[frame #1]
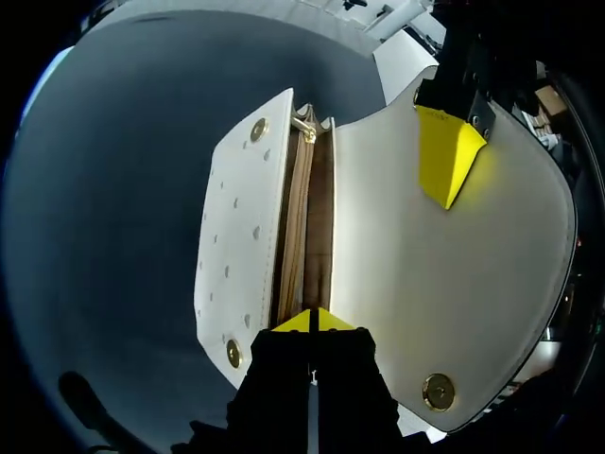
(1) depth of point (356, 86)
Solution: About 34.3cm
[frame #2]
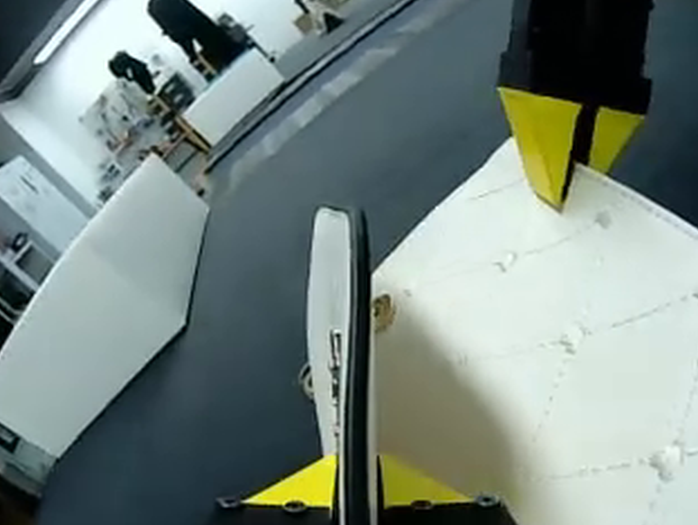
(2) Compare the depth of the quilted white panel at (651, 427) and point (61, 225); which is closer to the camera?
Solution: The quilted white panel at (651, 427)
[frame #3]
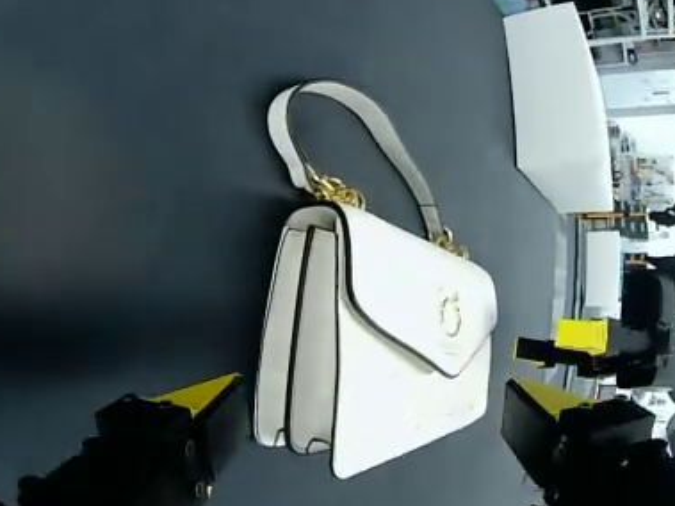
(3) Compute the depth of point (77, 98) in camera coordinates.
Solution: About 12.9cm
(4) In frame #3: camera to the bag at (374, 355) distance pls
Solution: About 19.0cm
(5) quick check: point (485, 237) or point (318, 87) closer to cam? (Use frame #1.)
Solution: Point (485, 237)
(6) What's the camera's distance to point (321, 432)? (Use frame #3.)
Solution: About 17.0cm
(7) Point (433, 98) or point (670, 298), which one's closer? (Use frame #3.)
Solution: Point (670, 298)
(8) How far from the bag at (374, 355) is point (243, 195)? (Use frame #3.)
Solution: About 11.0cm
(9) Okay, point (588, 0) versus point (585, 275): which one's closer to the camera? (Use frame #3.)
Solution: Point (585, 275)
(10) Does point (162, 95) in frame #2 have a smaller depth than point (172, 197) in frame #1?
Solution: No
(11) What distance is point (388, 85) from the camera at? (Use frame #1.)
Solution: About 37.3cm
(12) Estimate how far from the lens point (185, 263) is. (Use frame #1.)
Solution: About 18.7cm
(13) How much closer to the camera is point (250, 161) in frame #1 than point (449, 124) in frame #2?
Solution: 28.3cm
